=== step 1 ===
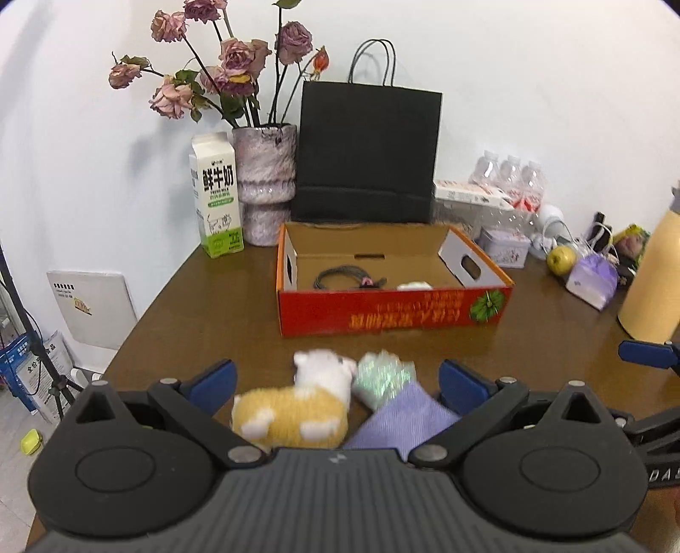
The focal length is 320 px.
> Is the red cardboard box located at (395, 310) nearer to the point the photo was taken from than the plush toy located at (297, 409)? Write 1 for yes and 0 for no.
0
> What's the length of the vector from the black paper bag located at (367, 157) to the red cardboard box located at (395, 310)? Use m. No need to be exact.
0.30
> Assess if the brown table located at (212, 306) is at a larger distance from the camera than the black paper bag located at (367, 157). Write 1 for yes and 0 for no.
0
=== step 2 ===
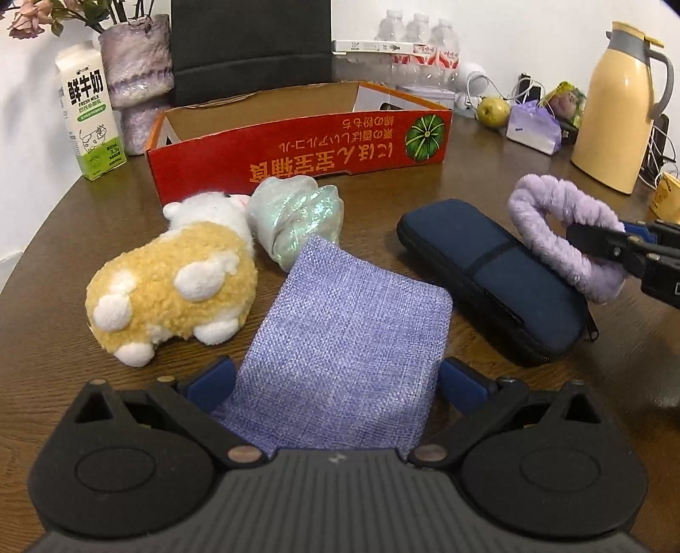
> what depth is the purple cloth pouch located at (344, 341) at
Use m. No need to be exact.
0.15
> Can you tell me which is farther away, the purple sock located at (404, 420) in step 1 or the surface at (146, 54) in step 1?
surface at (146, 54) in step 1
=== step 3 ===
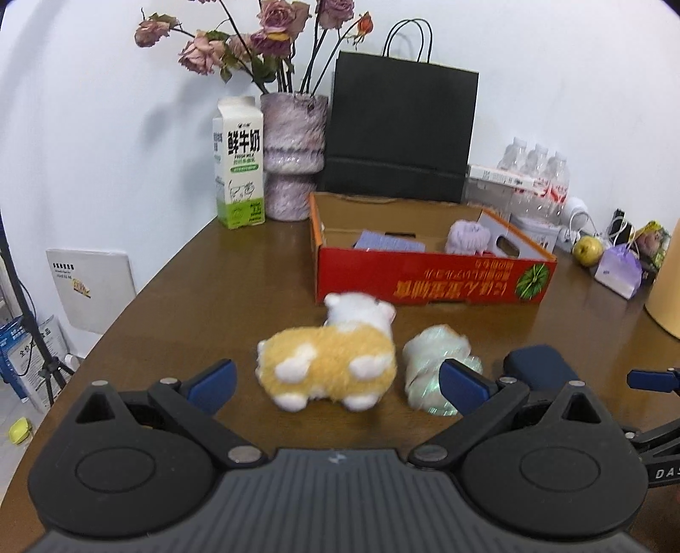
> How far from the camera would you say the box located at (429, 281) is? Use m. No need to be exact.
0.35
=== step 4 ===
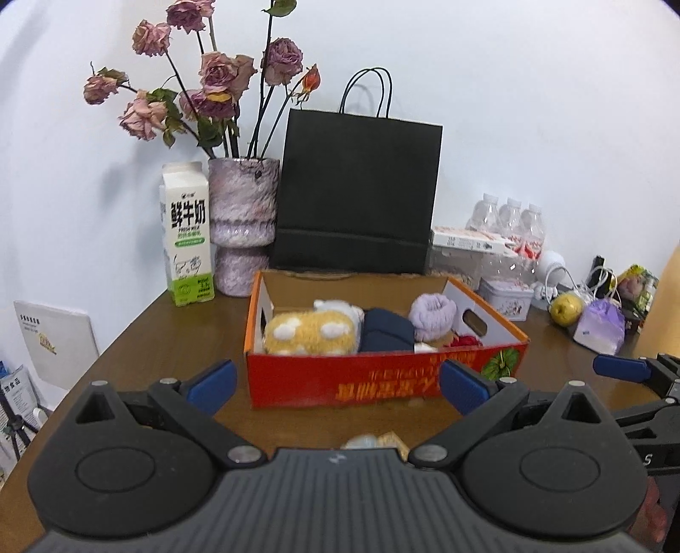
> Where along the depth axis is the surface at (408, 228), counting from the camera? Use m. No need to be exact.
0.51
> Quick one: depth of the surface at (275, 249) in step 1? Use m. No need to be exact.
0.62
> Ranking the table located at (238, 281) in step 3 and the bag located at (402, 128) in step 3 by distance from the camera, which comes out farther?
bag
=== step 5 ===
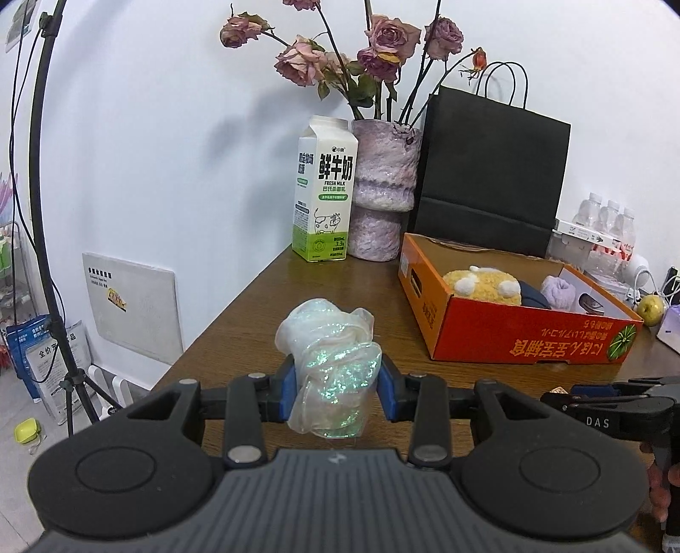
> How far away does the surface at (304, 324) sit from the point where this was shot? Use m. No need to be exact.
0.15
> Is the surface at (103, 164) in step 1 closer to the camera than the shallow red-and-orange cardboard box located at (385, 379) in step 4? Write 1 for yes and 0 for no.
0
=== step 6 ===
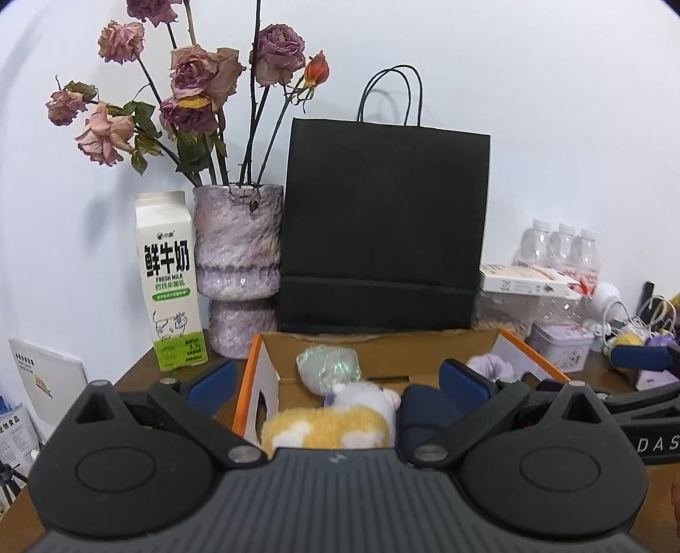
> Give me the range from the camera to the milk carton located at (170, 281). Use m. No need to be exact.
0.36
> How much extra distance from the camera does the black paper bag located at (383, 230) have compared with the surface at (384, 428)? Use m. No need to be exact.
0.16
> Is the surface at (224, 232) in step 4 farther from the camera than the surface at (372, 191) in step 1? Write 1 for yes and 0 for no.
0
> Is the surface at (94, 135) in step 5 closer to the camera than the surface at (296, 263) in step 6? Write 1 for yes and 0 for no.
0
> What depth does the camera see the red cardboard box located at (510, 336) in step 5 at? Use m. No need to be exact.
0.28
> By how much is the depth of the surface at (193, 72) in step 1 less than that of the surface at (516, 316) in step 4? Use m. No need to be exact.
0.12
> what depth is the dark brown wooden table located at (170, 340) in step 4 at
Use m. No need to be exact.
0.39
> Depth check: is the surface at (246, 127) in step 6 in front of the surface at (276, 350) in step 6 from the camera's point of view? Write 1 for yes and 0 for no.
0
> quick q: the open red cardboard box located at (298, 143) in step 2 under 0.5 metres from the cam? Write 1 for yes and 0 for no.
1
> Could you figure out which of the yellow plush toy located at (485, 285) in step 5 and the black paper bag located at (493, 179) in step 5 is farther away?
black paper bag
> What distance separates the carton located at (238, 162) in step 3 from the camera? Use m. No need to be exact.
0.49
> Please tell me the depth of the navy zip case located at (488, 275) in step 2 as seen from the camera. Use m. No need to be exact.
0.17
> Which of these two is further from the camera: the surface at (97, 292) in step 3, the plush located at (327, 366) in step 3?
surface at (97, 292) in step 3
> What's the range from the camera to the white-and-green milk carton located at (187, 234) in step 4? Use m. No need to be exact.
0.46
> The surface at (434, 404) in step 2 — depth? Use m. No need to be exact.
0.14
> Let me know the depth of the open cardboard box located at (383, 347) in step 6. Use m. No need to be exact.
0.38
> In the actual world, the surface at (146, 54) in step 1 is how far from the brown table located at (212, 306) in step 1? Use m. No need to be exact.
0.63
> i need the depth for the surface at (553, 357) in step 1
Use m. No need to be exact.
0.37
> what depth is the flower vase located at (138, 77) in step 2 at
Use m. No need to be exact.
0.33
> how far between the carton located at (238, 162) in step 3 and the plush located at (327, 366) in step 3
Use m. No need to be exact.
0.41
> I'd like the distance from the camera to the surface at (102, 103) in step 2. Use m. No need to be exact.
0.32
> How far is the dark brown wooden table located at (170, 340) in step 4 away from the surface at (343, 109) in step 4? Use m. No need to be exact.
0.48
